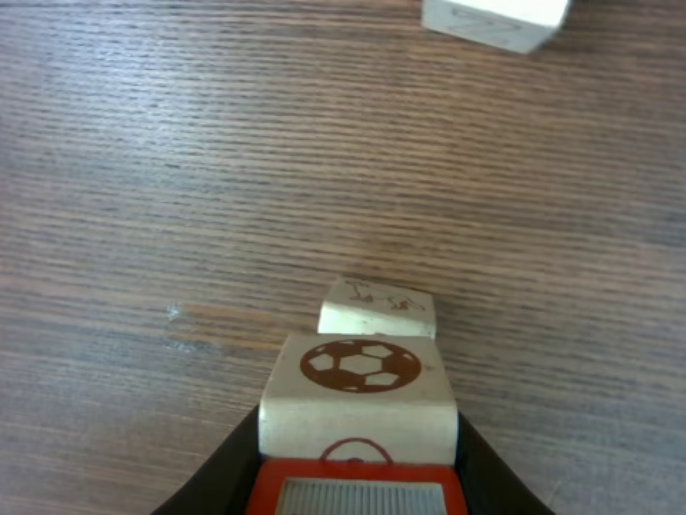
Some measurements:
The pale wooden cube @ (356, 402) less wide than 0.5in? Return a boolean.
false

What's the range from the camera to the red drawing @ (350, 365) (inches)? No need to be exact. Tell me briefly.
The red drawing @ (350, 365) appears at a camera distance of 3in.

